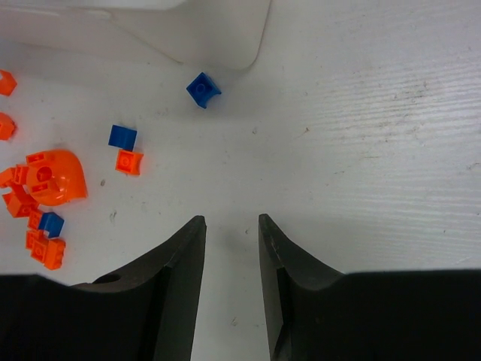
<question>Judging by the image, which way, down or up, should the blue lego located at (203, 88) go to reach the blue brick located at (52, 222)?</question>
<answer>Down</answer>
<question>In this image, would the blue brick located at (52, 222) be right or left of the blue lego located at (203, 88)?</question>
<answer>Left</answer>
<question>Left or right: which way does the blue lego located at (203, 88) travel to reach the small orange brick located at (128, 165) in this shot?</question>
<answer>Left</answer>
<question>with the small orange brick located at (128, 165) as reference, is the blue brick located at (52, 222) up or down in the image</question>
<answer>Down</answer>
